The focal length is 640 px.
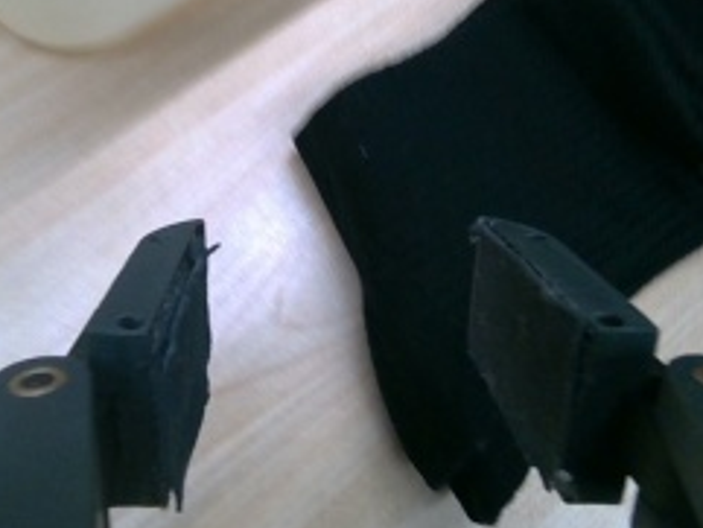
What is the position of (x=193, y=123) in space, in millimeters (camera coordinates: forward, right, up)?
(167, -43, 38)

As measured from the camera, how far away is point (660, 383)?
0.228 ft

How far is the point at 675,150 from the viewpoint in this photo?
18.1 cm

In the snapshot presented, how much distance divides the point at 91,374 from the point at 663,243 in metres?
0.156

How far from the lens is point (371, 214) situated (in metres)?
0.158

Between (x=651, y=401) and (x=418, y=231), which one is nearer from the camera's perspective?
(x=651, y=401)

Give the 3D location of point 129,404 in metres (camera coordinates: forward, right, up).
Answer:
(0.075, -0.027, -0.017)

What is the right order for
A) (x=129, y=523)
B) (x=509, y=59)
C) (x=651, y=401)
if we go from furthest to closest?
(x=509, y=59), (x=129, y=523), (x=651, y=401)

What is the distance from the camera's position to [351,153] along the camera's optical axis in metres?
0.158

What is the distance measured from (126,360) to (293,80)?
12.1 centimetres

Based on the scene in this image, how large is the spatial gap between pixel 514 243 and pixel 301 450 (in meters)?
0.086

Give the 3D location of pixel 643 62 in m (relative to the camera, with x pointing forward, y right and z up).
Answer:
(0.172, 0.075, 0.053)

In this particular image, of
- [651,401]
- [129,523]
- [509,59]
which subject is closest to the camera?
[651,401]

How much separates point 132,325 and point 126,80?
0.372ft

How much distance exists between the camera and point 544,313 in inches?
3.02

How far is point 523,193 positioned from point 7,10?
0.134 meters

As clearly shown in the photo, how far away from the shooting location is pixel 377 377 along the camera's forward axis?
158 mm

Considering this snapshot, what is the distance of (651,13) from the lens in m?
0.171

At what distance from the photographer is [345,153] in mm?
162

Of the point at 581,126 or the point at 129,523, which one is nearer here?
the point at 129,523

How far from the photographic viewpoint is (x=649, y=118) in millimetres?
179

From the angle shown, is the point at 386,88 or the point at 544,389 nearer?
the point at 544,389
